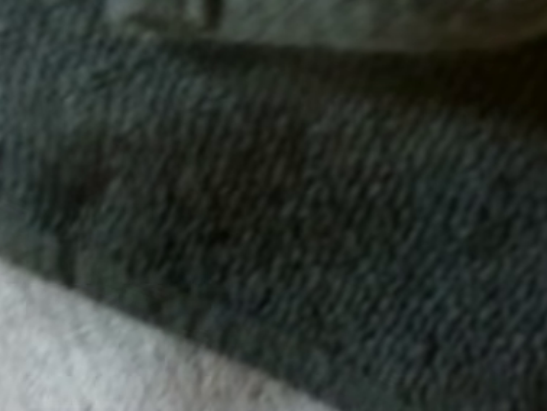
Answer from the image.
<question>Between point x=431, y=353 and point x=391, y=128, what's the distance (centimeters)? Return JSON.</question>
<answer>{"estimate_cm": 3.4}</answer>
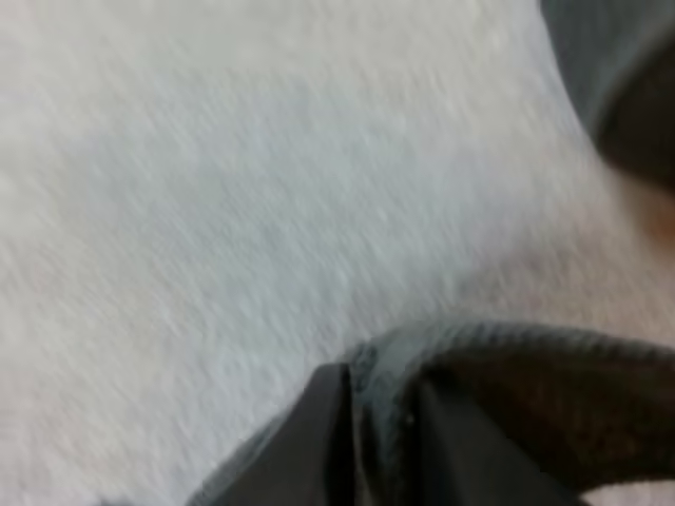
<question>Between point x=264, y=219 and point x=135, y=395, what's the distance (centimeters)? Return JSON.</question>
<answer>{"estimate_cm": 9.0}</answer>
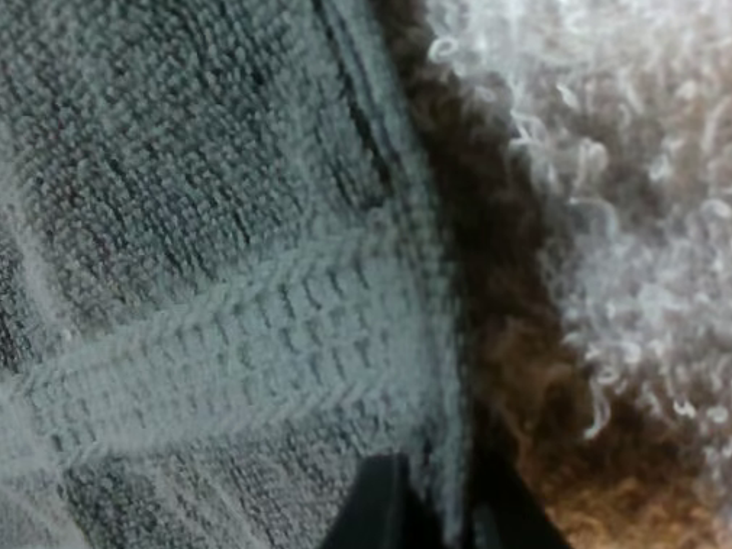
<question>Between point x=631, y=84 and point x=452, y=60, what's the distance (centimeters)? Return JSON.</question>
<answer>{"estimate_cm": 2.2}</answer>
